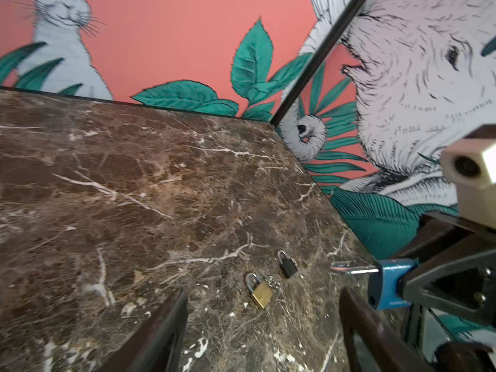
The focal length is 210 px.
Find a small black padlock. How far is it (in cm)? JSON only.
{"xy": [287, 262], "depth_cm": 42.2}
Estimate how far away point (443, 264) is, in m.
0.16
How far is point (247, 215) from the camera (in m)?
0.46
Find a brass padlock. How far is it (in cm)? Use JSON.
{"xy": [262, 292], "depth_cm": 35.2}
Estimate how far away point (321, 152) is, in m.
0.80
